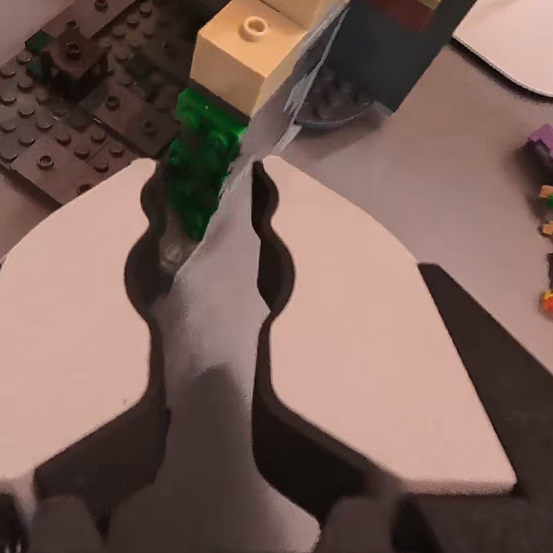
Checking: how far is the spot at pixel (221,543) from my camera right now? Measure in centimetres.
About 15.6 cm
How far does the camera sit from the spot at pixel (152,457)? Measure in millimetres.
About 77 mm
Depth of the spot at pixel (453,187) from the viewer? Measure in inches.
About 8.5 in
